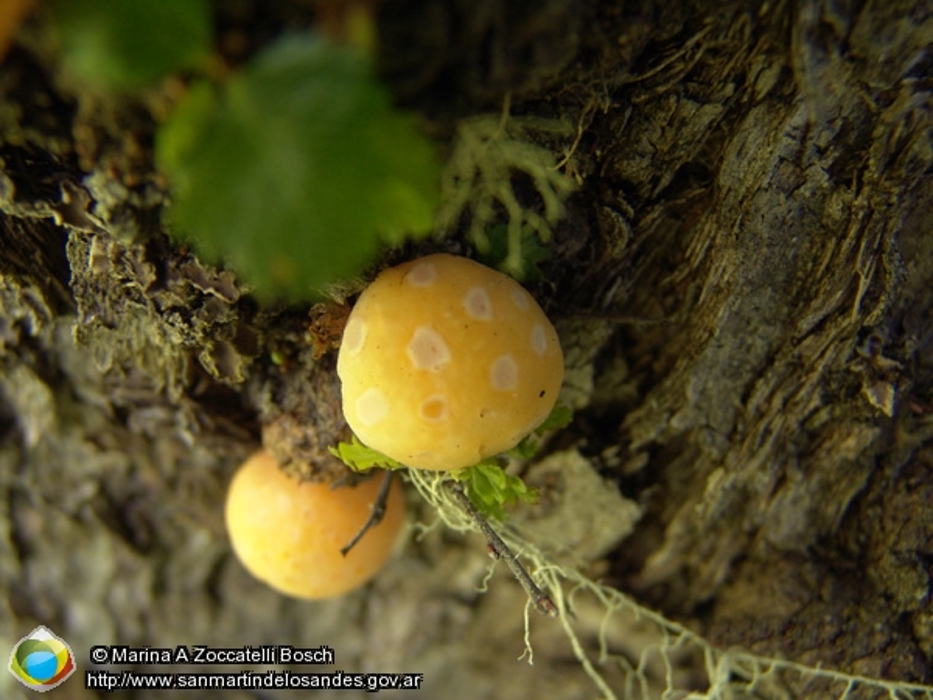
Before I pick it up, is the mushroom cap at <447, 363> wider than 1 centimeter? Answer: yes
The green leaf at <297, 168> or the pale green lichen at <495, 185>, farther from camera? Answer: That would be the pale green lichen.
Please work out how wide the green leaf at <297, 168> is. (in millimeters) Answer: About 23 millimeters across.
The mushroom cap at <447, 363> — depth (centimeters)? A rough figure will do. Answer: 10 centimeters, roughly.
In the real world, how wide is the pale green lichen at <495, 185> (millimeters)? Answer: About 14 millimeters.
